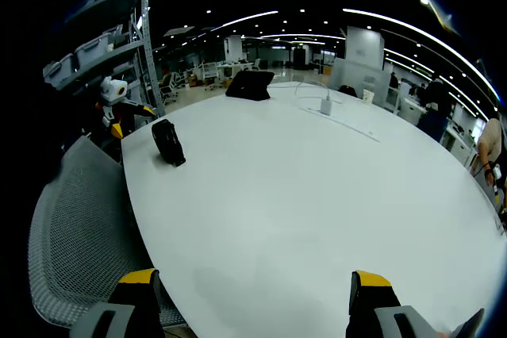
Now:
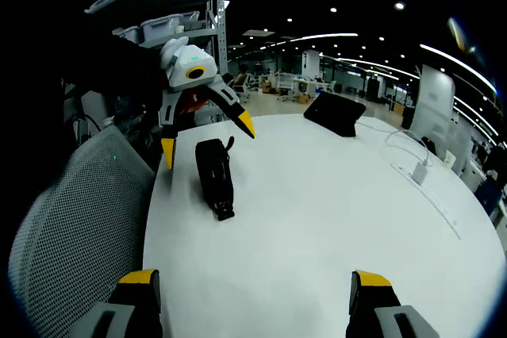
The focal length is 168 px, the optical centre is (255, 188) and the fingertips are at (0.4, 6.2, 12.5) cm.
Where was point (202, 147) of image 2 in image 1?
[157, 125]
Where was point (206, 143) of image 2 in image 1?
[159, 123]
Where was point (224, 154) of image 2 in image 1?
[173, 126]
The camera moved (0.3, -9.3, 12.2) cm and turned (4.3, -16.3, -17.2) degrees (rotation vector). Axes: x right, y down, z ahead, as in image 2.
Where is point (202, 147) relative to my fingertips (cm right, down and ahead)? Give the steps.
In image 1: (157, 125)
Lens distortion: too large to triangulate
Depth by eye ≈ 24.2 cm
Right of the camera ≈ -8.0 cm
Down from the camera ≈ -6.3 cm
From the fingertips = (right, down, depth) - fingertips = (-8.0, -6.3, 24.2) - (0.4, 6.2, 12.5) = (-8.4, -12.5, 11.7) cm
Would the fingertips close on that exact spot? no
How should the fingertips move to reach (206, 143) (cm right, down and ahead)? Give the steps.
In image 1: (159, 123)
Lens distortion: too large to triangulate
Depth by eye ≈ 24.9 cm
Right of the camera ≈ -7.6 cm
Down from the camera ≈ -7.1 cm
From the fingertips = (right, down, depth) - fingertips = (-7.6, -7.1, 24.9) - (0.4, 6.2, 12.5) = (-8.0, -13.3, 12.4) cm
Would the fingertips close on that exact spot? no
